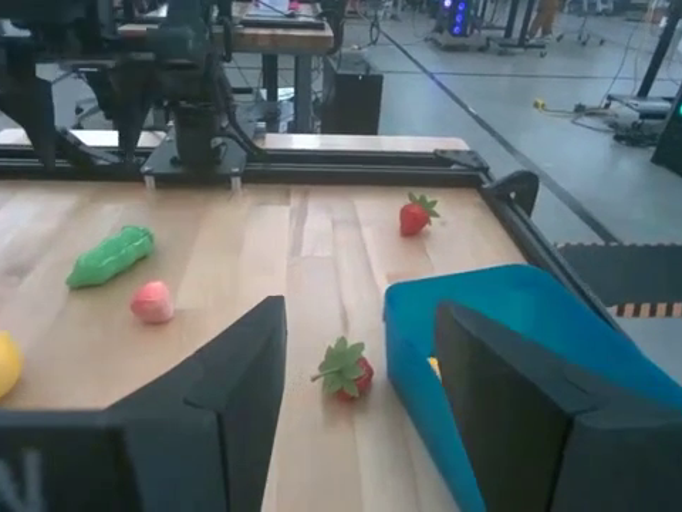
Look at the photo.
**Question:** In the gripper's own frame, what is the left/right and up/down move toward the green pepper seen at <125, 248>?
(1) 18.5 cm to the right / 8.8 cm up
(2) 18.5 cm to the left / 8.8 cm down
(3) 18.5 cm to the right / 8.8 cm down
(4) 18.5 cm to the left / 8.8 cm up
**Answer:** 2

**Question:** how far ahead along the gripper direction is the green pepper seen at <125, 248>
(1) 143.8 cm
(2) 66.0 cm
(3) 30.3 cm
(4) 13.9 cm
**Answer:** 3

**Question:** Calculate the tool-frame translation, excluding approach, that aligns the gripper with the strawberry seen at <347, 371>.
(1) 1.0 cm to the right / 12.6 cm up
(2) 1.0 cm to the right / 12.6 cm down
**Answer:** 2

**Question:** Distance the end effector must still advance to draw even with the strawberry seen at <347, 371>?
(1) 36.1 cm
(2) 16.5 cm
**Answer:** 2

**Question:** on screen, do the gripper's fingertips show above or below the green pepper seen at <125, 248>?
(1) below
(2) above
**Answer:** 1

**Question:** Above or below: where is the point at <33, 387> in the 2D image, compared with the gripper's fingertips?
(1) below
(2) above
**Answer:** 1

